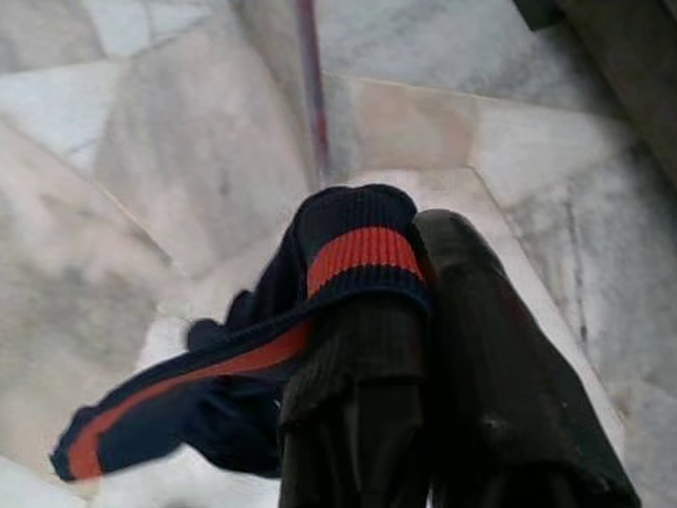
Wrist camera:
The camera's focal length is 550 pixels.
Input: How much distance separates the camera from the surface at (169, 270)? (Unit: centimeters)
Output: 67.1
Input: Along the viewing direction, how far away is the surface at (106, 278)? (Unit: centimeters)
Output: 65.7
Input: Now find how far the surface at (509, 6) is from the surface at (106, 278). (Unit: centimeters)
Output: 72.0
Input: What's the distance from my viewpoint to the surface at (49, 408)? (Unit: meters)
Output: 0.611
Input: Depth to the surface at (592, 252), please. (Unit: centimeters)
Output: 78.0
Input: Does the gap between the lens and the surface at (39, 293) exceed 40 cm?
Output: Yes.
